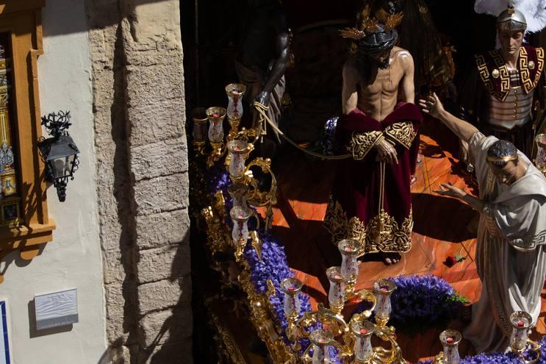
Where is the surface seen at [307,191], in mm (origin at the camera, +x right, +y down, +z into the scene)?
(310, 86, 13953)

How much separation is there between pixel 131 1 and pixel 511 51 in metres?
3.11

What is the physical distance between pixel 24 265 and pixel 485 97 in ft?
13.3

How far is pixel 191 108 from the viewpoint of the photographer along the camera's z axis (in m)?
13.9

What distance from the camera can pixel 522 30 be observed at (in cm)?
1238

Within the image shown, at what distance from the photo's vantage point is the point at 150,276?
12.9 m

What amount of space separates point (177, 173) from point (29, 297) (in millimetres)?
1545

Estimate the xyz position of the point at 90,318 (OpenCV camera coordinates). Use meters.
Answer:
(-1.50, 1.12, 12.88)

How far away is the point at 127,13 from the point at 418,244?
10.7 feet

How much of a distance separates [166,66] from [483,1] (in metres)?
2.58

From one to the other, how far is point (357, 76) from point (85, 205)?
2.40 meters

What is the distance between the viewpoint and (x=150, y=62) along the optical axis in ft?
39.9

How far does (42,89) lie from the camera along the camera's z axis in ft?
39.4

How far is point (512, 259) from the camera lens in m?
11.5

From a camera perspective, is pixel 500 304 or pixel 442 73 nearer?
pixel 500 304

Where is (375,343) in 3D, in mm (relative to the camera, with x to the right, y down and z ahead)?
(812, 1276, 12275)

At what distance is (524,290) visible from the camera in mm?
11533

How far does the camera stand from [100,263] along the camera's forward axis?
12735mm

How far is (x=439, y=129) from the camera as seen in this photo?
1463cm
